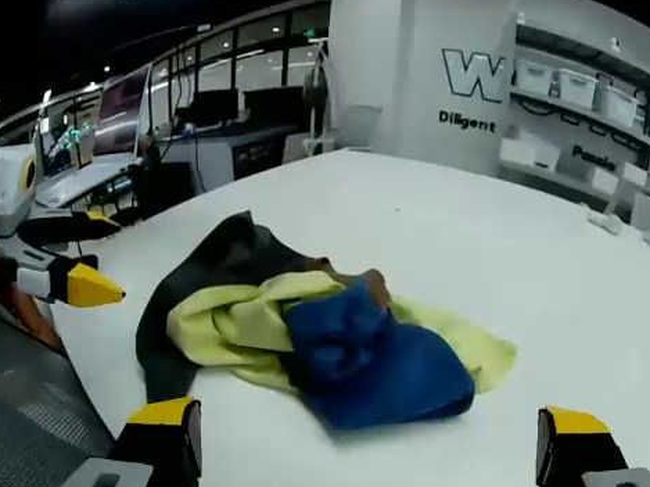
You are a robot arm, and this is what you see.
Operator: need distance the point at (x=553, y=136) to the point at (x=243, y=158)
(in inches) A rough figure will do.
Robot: 104
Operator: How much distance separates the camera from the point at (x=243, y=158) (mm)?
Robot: 2226
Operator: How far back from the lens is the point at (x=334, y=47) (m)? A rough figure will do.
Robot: 2.29
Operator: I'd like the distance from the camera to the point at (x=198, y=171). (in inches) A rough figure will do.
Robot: 92
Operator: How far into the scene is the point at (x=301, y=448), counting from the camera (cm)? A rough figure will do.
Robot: 18
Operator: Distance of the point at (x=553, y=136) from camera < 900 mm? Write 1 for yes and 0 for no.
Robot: 0
